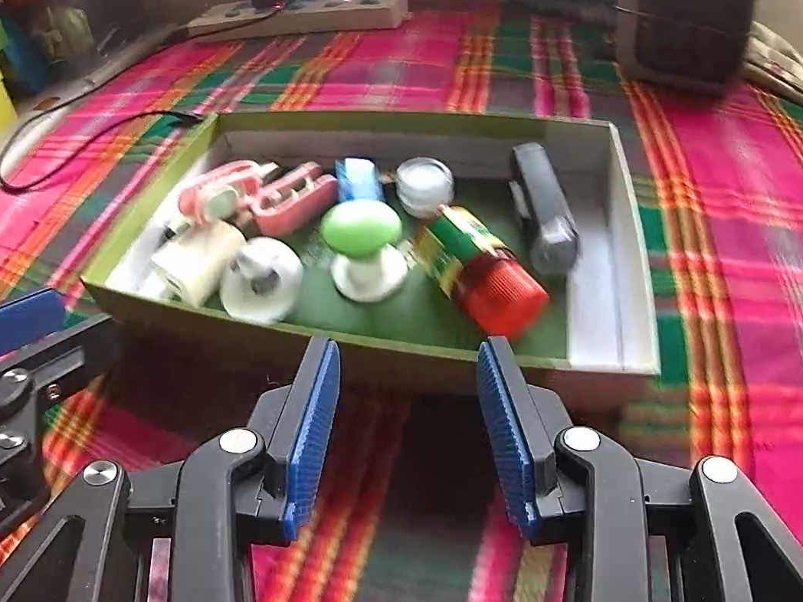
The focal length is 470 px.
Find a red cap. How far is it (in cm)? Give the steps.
Pixel: (506, 300)
Edges: (480, 326), (531, 275)
Size in the image = √((531 - 480)² + (326 - 275)²) = 72 px
Actual size ≈ 2.7 cm
Distance = focal length · actual size / size in the image = 470 · 2.7 / 72 = 17.6 cm
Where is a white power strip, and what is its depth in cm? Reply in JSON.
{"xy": [370, 6], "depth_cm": 44.2}
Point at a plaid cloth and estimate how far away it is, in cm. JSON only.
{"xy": [741, 200], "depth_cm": 23.7}
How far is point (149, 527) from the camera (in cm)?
6.1
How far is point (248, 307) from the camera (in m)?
0.191
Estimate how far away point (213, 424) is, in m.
0.170
